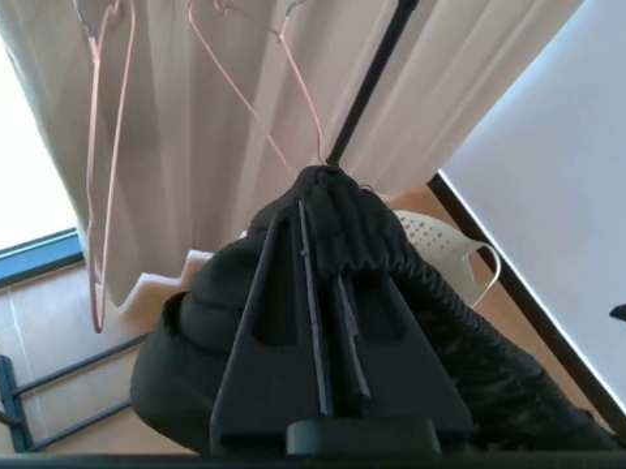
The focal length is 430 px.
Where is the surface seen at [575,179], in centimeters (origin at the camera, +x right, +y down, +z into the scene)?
(84.1, -17.9, 142.7)

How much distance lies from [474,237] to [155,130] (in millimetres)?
1434

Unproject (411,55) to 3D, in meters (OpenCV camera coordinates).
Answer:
(0.233, -0.428, 1.034)

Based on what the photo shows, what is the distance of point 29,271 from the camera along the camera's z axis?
127.8 cm

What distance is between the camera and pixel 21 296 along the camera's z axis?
127.6 centimetres

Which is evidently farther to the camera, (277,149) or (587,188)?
(587,188)

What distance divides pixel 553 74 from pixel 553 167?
29.6cm

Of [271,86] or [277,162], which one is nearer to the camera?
[271,86]

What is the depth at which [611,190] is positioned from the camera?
1.351 meters

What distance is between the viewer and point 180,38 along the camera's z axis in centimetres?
68.1

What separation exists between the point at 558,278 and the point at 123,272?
148.6 cm

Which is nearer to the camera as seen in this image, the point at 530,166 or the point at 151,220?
the point at 151,220

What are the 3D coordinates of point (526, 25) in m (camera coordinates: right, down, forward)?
(0.581, -0.574, 1.205)

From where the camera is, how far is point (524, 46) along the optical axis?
1304mm

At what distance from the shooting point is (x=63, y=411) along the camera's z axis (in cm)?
116.7

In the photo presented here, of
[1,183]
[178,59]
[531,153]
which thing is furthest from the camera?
[531,153]

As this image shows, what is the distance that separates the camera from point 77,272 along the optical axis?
1.357m

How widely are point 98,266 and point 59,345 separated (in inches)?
14.47

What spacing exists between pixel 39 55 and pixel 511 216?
5.219ft

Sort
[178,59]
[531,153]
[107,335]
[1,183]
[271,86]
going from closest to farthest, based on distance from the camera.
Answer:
[178,59], [271,86], [1,183], [107,335], [531,153]

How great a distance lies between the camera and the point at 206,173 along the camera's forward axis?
42.76 inches

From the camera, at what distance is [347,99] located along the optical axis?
103.8 cm

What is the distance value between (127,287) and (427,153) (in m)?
1.169
